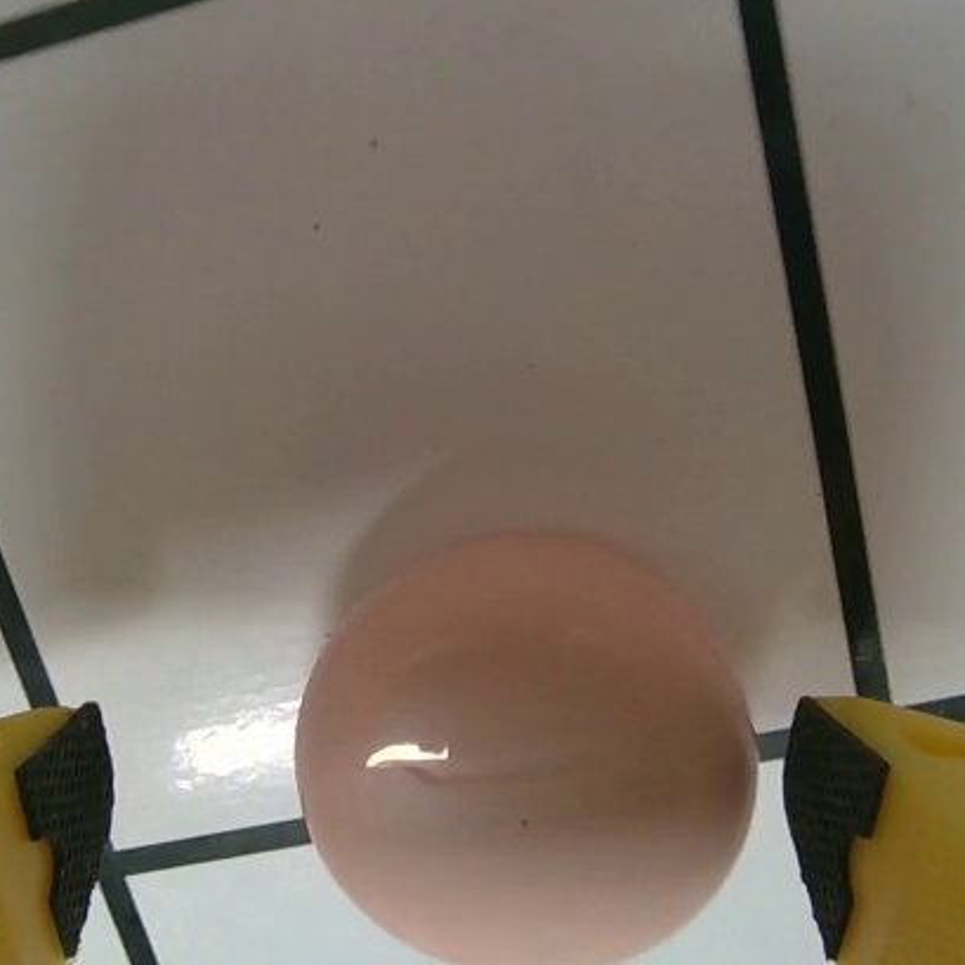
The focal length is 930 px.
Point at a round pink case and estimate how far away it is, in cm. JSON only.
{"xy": [524, 742], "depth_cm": 9.9}
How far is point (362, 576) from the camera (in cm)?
11.0
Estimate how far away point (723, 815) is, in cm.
10.0
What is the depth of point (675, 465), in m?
0.10
